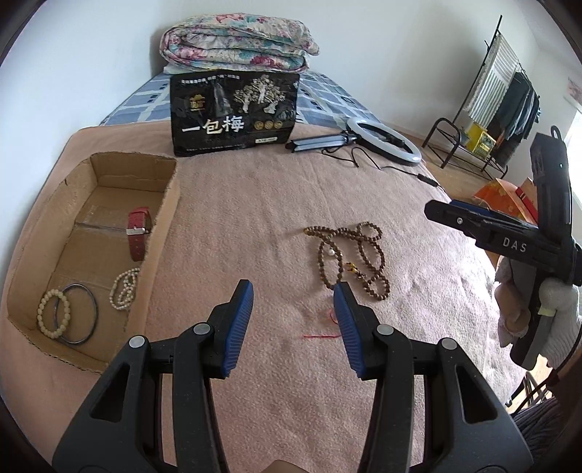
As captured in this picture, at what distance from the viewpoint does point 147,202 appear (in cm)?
26.6

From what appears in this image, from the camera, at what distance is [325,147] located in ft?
1.520

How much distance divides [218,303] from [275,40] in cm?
106.8

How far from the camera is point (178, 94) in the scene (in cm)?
27.4

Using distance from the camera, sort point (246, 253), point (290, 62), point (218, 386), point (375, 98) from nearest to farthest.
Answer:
point (218, 386)
point (246, 253)
point (290, 62)
point (375, 98)

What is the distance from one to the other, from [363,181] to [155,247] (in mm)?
381

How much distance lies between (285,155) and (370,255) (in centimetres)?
24.6

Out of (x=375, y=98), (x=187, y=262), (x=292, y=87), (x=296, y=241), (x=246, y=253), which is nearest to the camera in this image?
(x=187, y=262)

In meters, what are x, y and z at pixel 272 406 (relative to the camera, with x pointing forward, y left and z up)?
(0.161, 0.018, -0.165)

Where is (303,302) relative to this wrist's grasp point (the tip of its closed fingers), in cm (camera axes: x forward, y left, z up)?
(10.8, -1.3, -4.6)

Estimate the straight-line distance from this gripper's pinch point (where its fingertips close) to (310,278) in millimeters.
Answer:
133

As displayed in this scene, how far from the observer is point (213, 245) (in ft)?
0.846

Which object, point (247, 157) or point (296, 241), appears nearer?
point (296, 241)

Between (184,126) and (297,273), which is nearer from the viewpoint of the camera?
(297,273)

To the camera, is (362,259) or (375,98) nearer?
(362,259)

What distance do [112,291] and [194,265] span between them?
0.103 meters

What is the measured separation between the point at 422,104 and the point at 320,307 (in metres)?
2.190

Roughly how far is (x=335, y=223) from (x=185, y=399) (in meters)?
0.308

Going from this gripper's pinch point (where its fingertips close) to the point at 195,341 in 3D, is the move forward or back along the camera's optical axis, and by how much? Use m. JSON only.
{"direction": "back", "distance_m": 0.063}

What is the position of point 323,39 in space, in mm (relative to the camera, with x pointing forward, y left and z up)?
(1116, -217, 1301)

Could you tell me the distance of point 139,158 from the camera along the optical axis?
0.243m

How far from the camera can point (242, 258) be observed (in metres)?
0.256

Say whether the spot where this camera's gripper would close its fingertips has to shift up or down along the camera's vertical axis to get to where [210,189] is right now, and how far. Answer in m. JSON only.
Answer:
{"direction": "up", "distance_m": 0.095}

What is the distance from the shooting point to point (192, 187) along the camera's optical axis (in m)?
0.311

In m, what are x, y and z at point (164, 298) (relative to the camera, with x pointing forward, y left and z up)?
(0.200, 0.133, -0.072)

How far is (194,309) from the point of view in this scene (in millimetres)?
204

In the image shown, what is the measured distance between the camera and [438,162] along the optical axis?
1634mm
